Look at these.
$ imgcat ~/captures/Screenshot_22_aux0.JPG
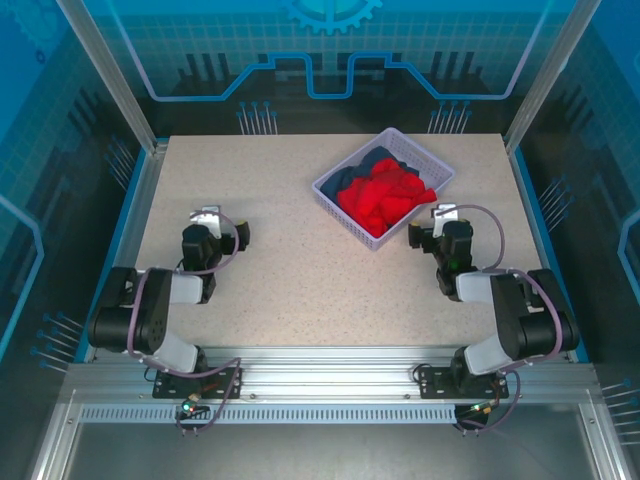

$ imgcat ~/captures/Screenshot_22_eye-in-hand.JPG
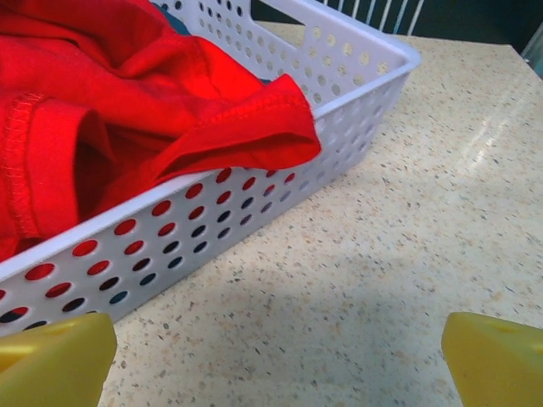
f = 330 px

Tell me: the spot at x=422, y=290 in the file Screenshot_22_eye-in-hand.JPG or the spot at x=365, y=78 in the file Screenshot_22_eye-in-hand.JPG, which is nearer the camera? The spot at x=422, y=290 in the file Screenshot_22_eye-in-hand.JPG is nearer the lens.
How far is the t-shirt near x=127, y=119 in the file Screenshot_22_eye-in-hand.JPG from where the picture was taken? That's 154 mm.
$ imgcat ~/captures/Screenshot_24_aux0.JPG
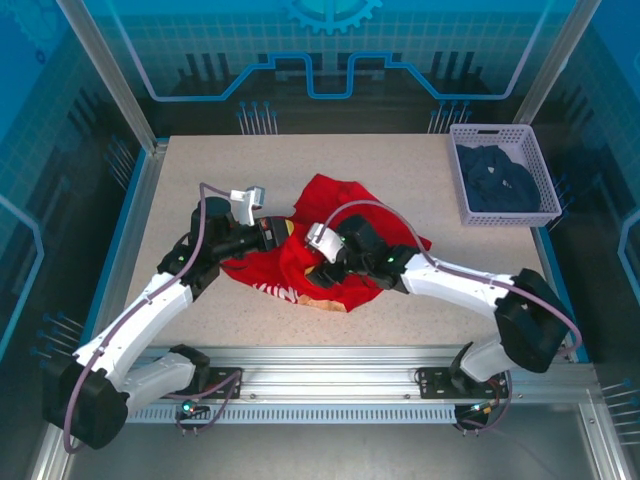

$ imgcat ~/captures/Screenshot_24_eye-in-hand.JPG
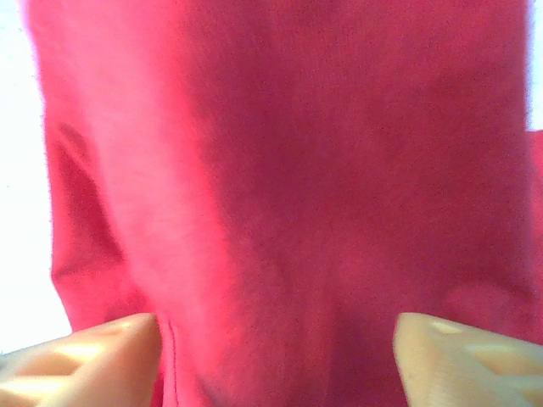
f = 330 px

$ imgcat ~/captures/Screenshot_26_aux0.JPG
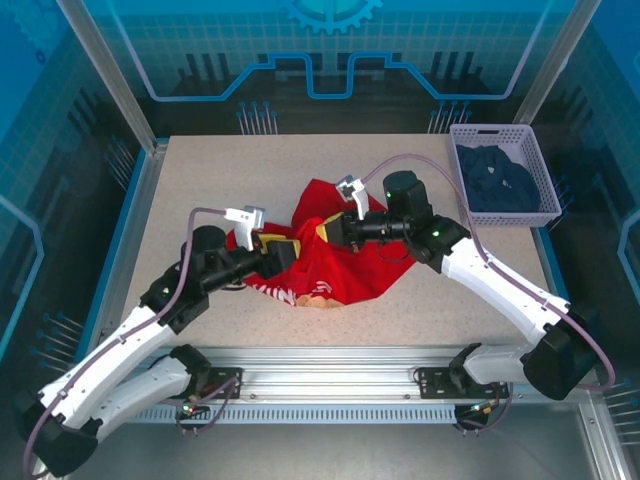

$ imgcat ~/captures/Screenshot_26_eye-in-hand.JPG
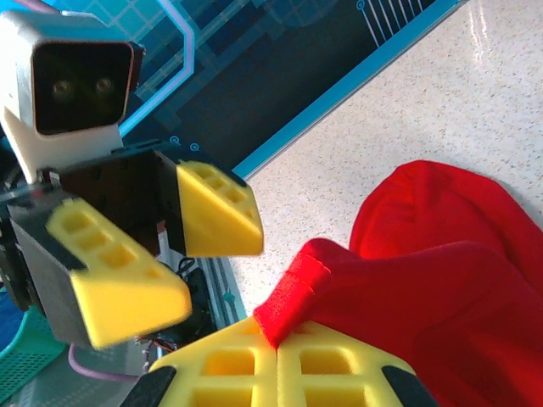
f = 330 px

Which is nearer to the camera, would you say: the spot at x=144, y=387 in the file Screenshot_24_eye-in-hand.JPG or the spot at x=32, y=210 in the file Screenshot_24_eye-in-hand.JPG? Should be the spot at x=144, y=387 in the file Screenshot_24_eye-in-hand.JPG.
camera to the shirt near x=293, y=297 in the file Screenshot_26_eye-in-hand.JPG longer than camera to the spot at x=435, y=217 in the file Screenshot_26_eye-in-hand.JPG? no
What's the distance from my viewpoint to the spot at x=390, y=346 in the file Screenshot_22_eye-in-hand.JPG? Somewhere near 167 mm.
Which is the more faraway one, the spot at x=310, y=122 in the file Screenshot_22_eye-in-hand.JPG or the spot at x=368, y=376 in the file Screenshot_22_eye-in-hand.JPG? The spot at x=368, y=376 in the file Screenshot_22_eye-in-hand.JPG, by depth.
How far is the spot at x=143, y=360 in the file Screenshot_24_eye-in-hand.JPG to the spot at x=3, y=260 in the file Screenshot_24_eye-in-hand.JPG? approx 210 mm
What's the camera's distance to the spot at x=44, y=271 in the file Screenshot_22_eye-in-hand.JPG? About 105 mm.
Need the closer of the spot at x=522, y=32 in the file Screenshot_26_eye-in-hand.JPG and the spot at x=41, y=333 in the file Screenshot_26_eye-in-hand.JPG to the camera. I'd say the spot at x=522, y=32 in the file Screenshot_26_eye-in-hand.JPG.
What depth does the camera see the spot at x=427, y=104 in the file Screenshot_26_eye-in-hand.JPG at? 506 mm from the camera.
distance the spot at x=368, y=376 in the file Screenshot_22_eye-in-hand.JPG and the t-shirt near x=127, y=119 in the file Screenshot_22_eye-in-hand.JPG They're about 167 mm apart.
